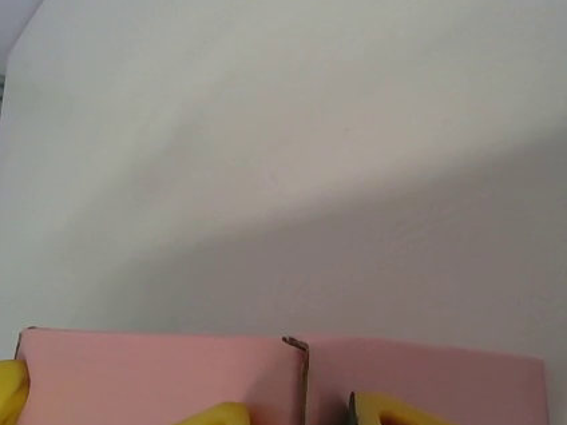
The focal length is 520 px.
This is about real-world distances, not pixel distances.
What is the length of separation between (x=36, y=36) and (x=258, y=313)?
0.546 m

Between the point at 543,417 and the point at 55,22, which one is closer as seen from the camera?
the point at 543,417

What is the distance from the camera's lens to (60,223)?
0.441 m

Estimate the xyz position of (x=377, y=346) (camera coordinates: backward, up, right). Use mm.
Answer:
(-95, -25, 17)

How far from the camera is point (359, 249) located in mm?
203

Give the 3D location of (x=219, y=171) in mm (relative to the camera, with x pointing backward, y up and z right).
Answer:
(-285, 22, -34)

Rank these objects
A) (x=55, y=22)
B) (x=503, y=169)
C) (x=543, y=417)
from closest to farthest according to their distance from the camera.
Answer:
(x=543, y=417) → (x=503, y=169) → (x=55, y=22)

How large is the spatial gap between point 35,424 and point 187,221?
0.158 meters

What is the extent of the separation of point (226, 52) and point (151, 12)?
0.126 metres

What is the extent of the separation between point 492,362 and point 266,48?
207 mm

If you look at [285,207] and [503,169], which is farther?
[285,207]

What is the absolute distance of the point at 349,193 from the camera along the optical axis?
0.699 ft

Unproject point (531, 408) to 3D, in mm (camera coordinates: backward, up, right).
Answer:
(-133, -52, 66)

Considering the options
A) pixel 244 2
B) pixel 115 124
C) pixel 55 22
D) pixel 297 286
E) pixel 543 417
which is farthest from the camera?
pixel 55 22

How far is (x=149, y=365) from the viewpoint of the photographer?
11.0 centimetres

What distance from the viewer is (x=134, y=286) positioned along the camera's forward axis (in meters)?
0.325

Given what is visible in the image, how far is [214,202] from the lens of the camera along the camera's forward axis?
28.2 cm

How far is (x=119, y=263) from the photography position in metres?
0.346

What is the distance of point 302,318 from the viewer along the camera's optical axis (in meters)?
0.216

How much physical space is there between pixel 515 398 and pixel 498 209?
6.2 centimetres

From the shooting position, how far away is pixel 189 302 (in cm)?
27.8

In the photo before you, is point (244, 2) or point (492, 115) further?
point (244, 2)
